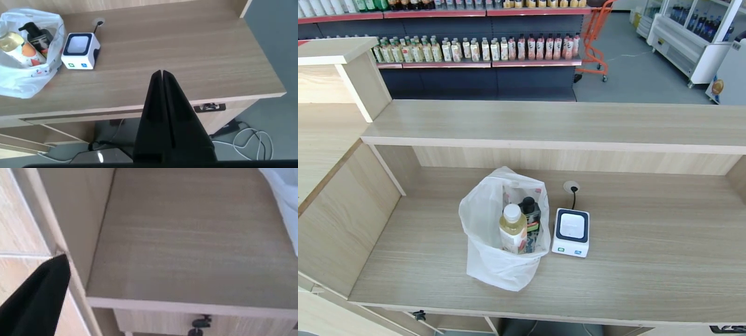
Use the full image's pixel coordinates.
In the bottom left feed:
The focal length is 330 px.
### What's the camera's distance to pixel column 189, row 264 in cm? Tell me briefly.
Close to 49.1 centimetres.

### Is it the case that pixel column 240, row 276 is closer to the camera than pixel column 142, row 213?
Yes.

### So which is further, pixel column 29, row 174 or pixel column 261, row 238? Tell me briefly.
My answer is pixel column 261, row 238.

### Could you estimate how far pixel column 84, row 291 is from the camera in cm? Tell me briefly.
Pixel column 84, row 291 sits about 46.5 centimetres away.

### At what distance from the camera does pixel column 232, row 230 appear in cm? Tell me briefly.
Pixel column 232, row 230 sits about 52.8 centimetres away.

### what is distance between pixel column 189, row 264 and pixel column 29, row 174
Use cm. Tell me briefly.
They're about 26.1 centimetres apart.

